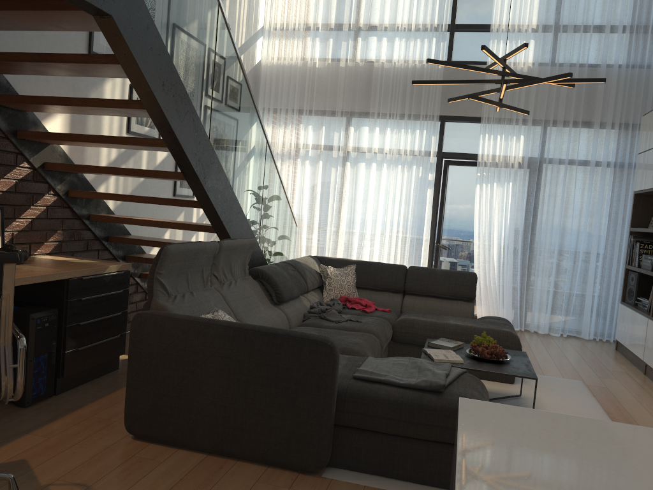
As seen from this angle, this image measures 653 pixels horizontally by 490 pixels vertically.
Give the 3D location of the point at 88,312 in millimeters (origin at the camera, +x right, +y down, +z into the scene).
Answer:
(-1473, 420, 3497)

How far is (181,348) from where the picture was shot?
2.73 m

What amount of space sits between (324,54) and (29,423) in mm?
5427

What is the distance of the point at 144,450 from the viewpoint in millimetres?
2744

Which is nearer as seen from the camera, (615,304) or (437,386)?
(437,386)

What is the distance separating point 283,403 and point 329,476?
403 mm

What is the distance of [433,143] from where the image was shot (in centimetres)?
675

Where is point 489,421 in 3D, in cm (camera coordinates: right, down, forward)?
(32, 35, 112)

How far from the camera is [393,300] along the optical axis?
17.1 feet

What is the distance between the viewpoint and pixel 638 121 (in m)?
6.21

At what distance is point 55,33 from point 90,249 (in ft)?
5.17

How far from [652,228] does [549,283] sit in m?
1.22

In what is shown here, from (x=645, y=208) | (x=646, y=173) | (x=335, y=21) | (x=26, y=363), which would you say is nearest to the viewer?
(x=26, y=363)

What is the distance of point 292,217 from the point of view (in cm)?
552

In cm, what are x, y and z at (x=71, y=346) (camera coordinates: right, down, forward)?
(-152, 61, 338)

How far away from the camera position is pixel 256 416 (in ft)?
8.68

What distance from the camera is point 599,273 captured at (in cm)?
639

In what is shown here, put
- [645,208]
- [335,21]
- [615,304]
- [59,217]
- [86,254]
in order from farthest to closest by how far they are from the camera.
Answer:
1. [335,21]
2. [615,304]
3. [645,208]
4. [86,254]
5. [59,217]

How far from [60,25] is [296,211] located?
4498 mm

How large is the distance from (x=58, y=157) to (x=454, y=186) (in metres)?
4.75

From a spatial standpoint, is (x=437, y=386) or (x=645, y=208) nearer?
(x=437, y=386)

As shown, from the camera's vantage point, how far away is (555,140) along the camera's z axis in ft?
21.1

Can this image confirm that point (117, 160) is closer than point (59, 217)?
No
